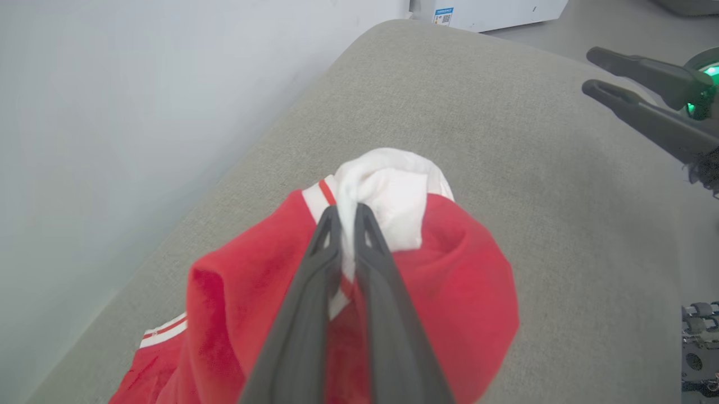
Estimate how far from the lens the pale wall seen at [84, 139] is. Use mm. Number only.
323

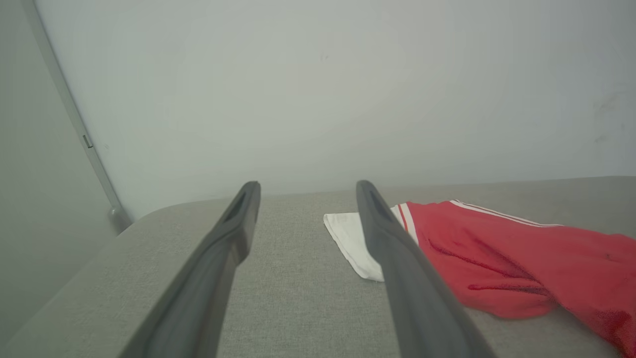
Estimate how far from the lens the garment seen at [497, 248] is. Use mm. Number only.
252

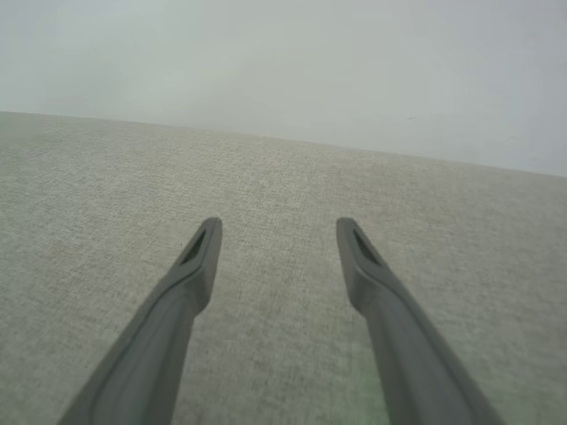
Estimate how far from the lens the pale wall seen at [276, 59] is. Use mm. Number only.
432

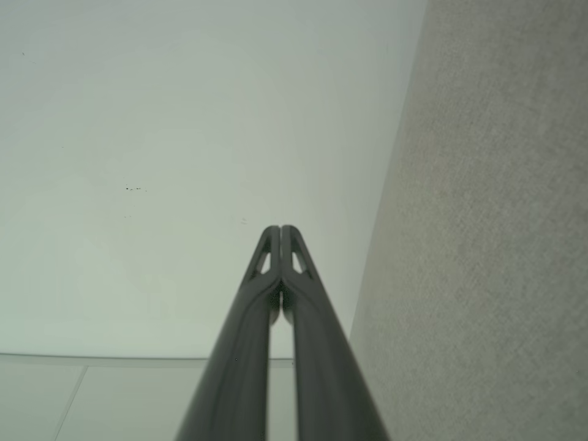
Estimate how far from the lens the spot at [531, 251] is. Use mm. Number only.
163

